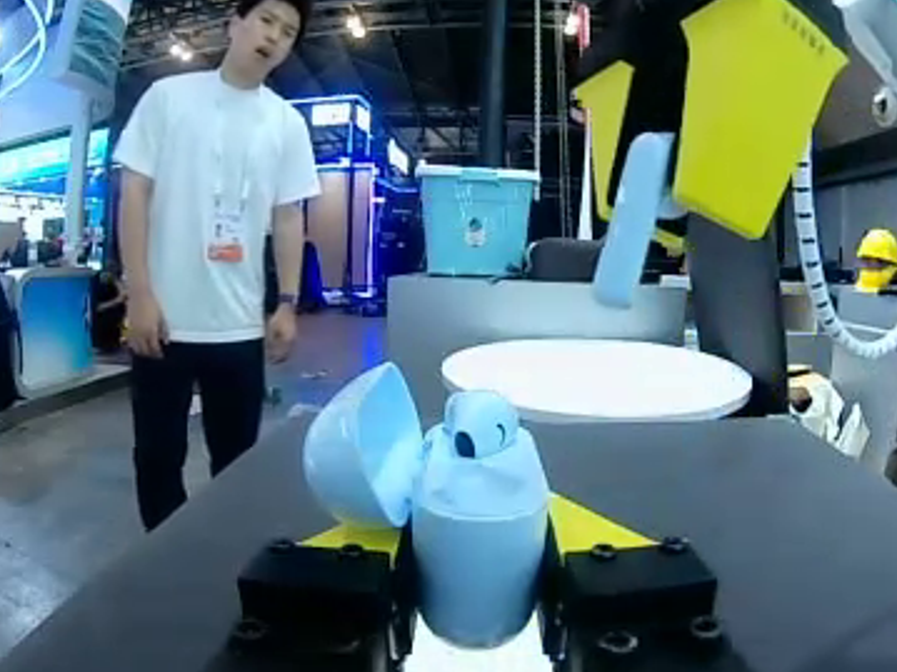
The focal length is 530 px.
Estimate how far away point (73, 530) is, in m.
1.227
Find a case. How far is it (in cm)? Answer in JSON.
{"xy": [480, 513], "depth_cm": 8.5}
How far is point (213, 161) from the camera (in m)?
1.011
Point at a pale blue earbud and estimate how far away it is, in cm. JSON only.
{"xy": [635, 221], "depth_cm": 8.2}
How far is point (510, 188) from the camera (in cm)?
149.5
